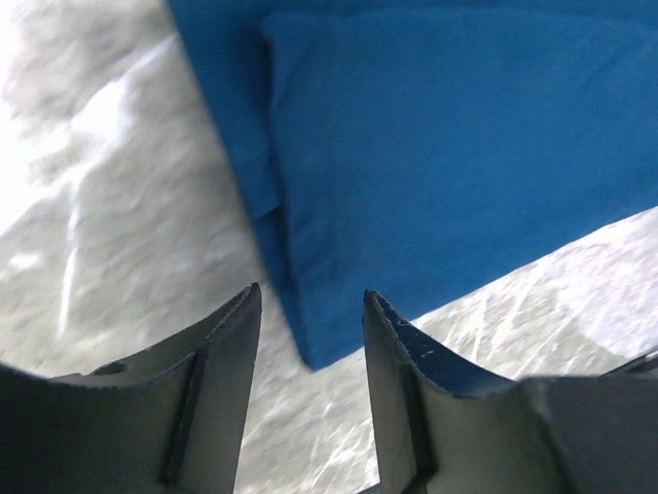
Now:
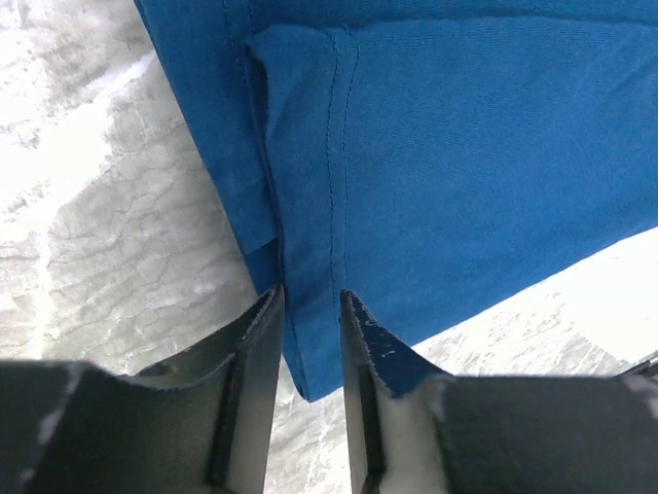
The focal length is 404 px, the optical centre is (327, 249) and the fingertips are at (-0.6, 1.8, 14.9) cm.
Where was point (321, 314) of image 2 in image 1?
[322, 284]
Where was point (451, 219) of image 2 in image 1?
[442, 197]
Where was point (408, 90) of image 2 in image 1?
[396, 70]
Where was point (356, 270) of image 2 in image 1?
[354, 241]
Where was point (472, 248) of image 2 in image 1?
[463, 226]
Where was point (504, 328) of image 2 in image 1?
[498, 312]
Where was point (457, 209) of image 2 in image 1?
[446, 188]
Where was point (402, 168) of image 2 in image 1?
[393, 146]
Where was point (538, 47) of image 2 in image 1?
[513, 34]
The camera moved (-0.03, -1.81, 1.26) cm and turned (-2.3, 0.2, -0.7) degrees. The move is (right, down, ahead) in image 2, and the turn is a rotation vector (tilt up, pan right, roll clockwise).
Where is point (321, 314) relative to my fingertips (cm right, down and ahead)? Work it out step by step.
In image 1: (322, 284)
Lens distortion: small
Corrected for the turn = (322, 284) rotated by (2.3, -0.2, 0.7) degrees = (320, 268)
Parallax in y = 268 - 314 = -46 px
Pixels from centre = 268 - 249 = 19 px
Depth = (focal length · move down - pixels from centre · move ahead) / parallax = (404 · (-1.81) - 19 · 1.26) / (-46) = (-731.24 - 23.94) / (-46) = -755.18 / (-46) = 16.4 cm
Right of the camera = (x - centre x) · depth / focal length = (321 - 327) · 16.4 / 404 = -0.2 cm
Down from the camera = (y - centre y) · depth / focal length = (314 - 249) · 16.4 / 404 = 2.6 cm
From the fingertips = (right, down, depth) - fingertips = (-0.2, 2.6, 16.4) - (-0.6, 1.8, 14.9) = (0.4, 0.8, 1.5) cm
Between the fingers? maybe
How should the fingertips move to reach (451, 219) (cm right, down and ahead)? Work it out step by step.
In image 1: (442, 197)
Lens distortion: small
Corrected for the turn = (442, 197) rotated by (2.3, -0.2, 0.7) degrees = (442, 182)
Parallax in y = 182 - 219 = -37 px
Pixels from centre = 182 - 249 = -67 px
Depth = (focal length · move down - pixels from centre · move ahead) / parallax = (404 · (-1.81) - (-67) · 1.26) / (-37) = (-731.24 - (-84.42)) / (-37) = -646.82 / (-37) = 17.5 cm
Right of the camera = (x - centre x) · depth / focal length = (451 - 327) · 17.5 / 404 = 5.4 cm
Down from the camera = (y - centre y) · depth / focal length = (219 - 249) · 17.5 / 404 = -1.3 cm
From the fingertips = (right, down, depth) - fingertips = (5.4, -1.3, 17.5) - (-0.6, 1.8, 14.9) = (6.0, -3.1, 2.6) cm
Between the fingers? no
